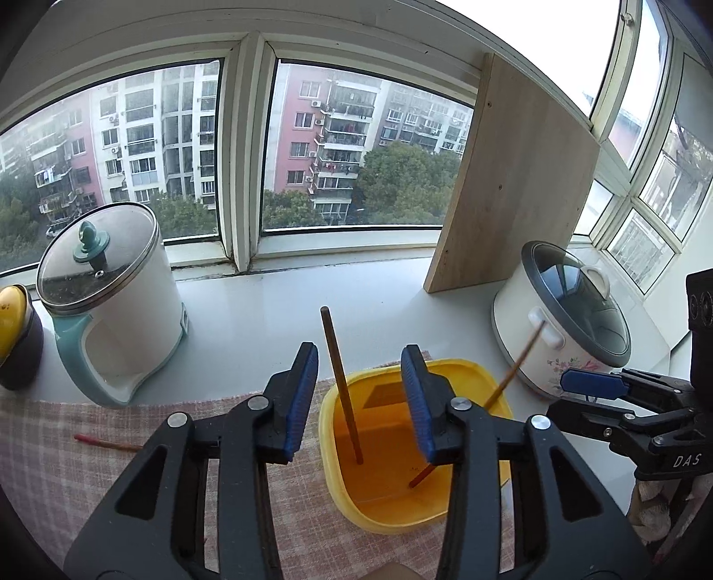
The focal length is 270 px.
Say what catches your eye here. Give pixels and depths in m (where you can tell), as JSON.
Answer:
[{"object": "loose red-tipped chopstick", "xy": [106, 444]}, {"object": "yellow plastic container", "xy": [387, 527]}, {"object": "glass lid", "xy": [119, 256]}, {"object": "checked cloth", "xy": [58, 482]}, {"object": "wooden board", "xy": [516, 188], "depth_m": 0.409}, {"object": "floral cooker", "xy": [567, 321], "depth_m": 0.273}]

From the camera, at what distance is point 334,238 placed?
49.0 cm

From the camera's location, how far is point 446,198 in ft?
1.793

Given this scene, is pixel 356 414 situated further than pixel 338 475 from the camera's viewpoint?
Yes

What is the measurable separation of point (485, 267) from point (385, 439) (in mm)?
385

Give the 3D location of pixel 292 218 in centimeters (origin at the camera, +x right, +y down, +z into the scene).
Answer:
(-11.1, -10.8, 45.3)

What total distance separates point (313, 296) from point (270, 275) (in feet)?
0.259

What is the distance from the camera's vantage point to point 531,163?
38.7 centimetres

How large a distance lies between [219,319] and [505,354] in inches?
16.91

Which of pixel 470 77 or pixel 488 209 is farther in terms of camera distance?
pixel 488 209

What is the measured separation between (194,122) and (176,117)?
0.092ft

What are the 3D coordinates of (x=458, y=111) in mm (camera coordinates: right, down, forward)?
(180, -300, 395)

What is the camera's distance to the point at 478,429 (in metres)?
0.065

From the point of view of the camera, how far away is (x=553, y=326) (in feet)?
0.941

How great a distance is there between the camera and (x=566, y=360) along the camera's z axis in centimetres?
28.4

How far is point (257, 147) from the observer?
0.305 m

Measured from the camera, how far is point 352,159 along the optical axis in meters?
0.411

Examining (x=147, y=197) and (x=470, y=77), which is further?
(x=147, y=197)
